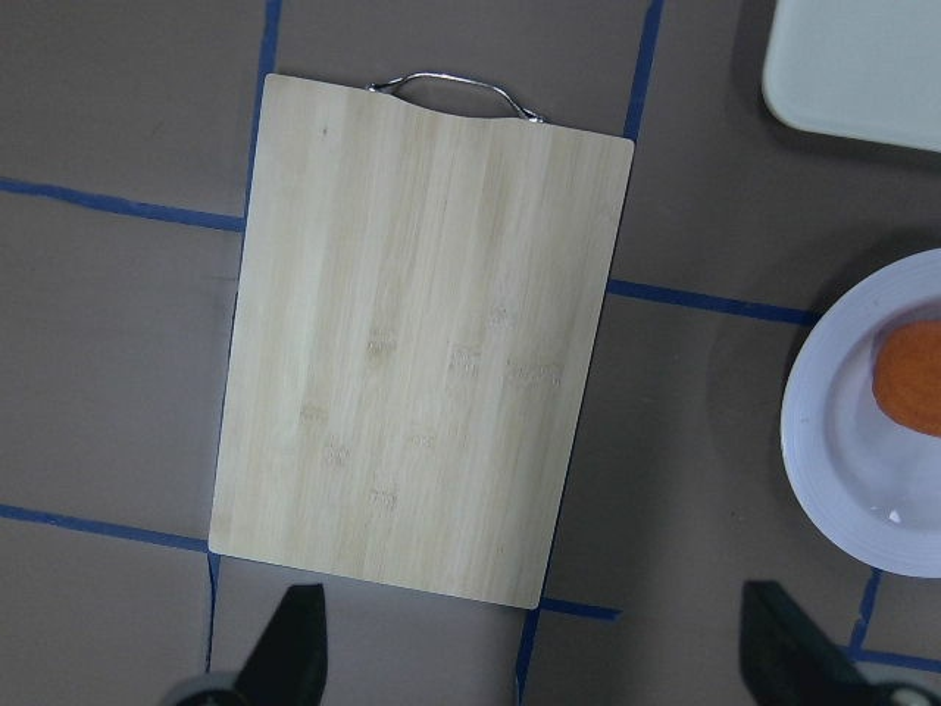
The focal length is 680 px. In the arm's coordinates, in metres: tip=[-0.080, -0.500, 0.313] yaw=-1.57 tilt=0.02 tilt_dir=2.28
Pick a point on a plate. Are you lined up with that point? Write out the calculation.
Plate: at (863, 474)
Spot straight below the gripper: (503, 382)
Gap right in the picture: about 0.248 m
Gap up in the picture: about -0.070 m
Picture right, in the arm's axes = (cos(yaw), sin(yaw)) = (cos(-1.57), sin(-1.57)) = (0.001, -1.000)
Picture up, in the arm's axes = (-sin(yaw), cos(yaw)) = (1.000, 0.001)
Move = gap right * picture right + gap up * picture up = 0.248 * (0.001, -1.000) + (-0.070) * (1.000, 0.001) = (-0.070, -0.248) m
Goal = tip + move = (-0.080, -0.500) + (-0.070, -0.248) = (-0.150, -0.748) m
Distance to move = sqrt((-0.070)^2 + (-0.248)^2) = 0.258 m
Lined up (within 0.02 m)? 0.258 >= 0.02, so no
